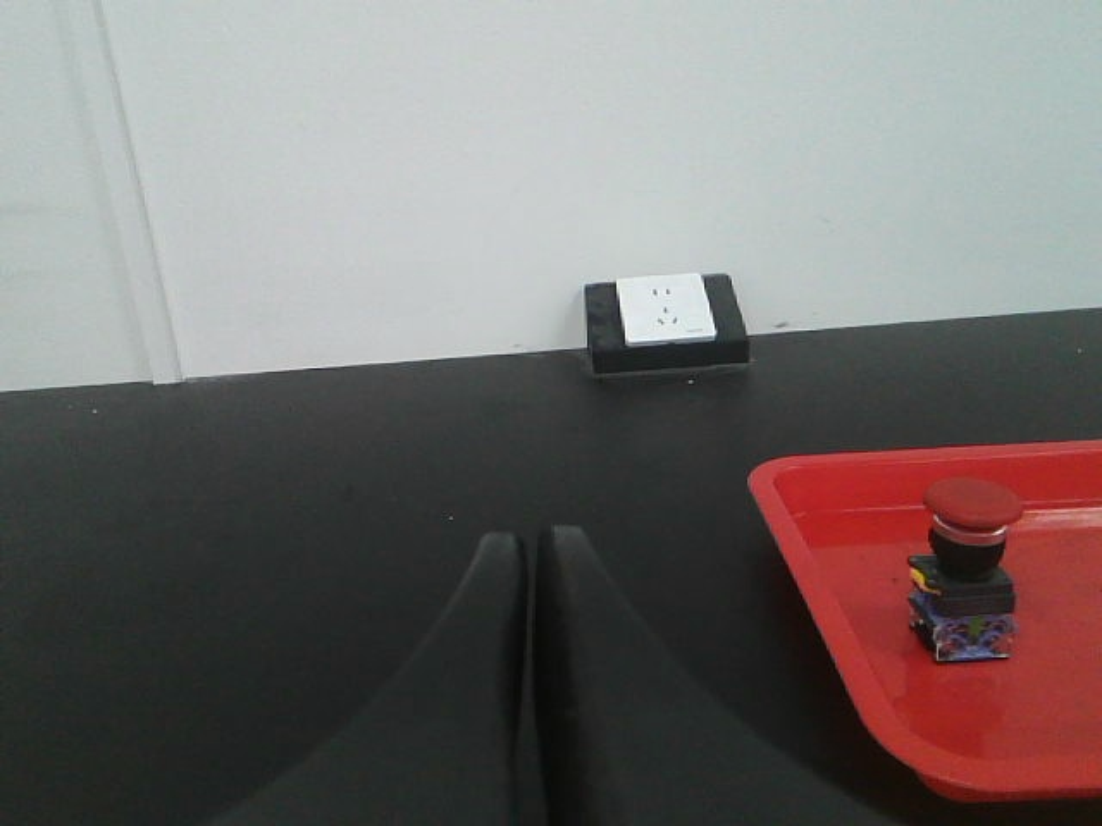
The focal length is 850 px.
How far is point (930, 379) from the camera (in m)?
0.734
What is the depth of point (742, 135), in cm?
83.0
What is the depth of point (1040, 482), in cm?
51.2
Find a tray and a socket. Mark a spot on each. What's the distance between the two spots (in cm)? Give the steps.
Tray: at (996, 730), depth ≈ 34.5 cm
Socket: at (663, 308), depth ≈ 82.9 cm
Offset across the image ≈ 21.6 cm
Depth offset = 82.9 - 34.5 = 48.4 cm
Straight-line distance = sqrt(offset across the image^2 + depth offset^2) = sqrt(21.6^2 + 48.4^2) = 53.0 cm
